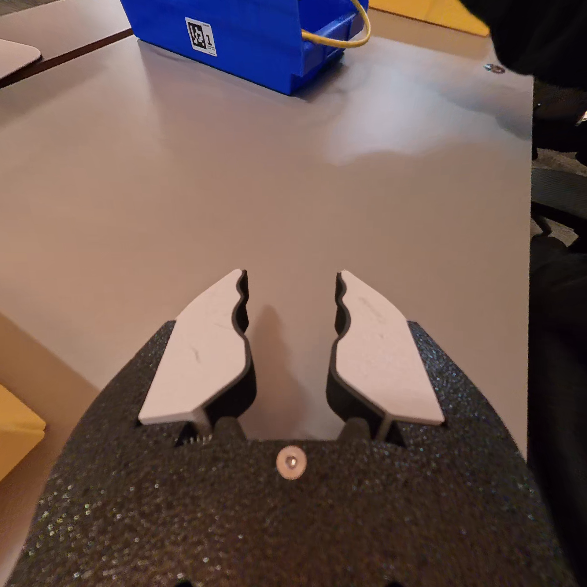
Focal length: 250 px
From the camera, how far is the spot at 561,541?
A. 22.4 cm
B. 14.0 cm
B.
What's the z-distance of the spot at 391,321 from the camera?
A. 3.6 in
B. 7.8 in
A.
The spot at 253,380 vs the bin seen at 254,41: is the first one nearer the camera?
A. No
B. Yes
B.
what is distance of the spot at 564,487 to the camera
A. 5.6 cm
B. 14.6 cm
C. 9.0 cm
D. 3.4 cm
B.
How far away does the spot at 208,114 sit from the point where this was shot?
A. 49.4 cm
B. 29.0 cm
B.
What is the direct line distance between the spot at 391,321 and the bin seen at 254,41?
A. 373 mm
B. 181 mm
A.
